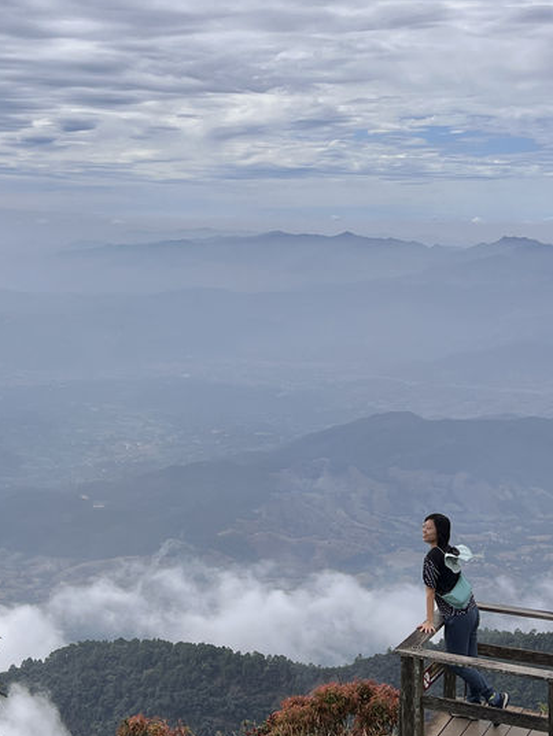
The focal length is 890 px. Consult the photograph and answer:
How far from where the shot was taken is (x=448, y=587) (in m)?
8.41

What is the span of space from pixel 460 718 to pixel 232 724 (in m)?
52.1

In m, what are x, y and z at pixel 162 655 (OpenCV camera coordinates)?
(-9.37, 23.74, 73.26)

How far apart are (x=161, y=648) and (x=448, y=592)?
71.5 metres

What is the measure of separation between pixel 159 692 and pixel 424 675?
62835mm

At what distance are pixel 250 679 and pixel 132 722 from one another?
167 ft

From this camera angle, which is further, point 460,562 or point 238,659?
point 238,659

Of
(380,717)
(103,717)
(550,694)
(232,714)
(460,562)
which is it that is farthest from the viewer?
(103,717)

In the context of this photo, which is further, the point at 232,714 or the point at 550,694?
the point at 232,714

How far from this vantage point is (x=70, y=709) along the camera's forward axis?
2925 inches

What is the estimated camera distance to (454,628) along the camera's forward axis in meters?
8.47

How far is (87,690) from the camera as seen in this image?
246 ft

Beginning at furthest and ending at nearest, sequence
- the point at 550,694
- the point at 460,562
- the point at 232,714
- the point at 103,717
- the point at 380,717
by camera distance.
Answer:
the point at 103,717 > the point at 232,714 > the point at 380,717 > the point at 460,562 > the point at 550,694

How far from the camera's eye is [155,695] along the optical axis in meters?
66.5

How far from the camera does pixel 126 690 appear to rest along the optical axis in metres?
71.0

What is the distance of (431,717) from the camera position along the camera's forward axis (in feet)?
29.6

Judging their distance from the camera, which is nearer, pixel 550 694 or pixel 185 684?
pixel 550 694

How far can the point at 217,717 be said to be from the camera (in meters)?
58.5

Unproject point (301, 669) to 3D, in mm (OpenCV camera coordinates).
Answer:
(1900, 23436, 69168)

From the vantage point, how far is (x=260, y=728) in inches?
600

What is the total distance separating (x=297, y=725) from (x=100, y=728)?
60.6 meters

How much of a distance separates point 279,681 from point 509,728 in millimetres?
57069

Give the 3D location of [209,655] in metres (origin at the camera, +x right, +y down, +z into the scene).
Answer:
(-5.13, 21.99, 67.89)
